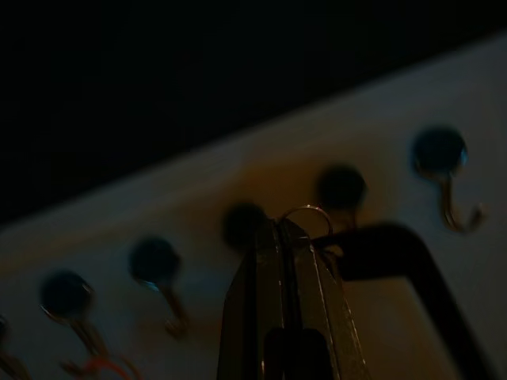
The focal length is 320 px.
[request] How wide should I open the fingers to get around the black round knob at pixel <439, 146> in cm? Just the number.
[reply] 2.1
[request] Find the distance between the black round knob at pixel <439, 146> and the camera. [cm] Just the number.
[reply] 12.7
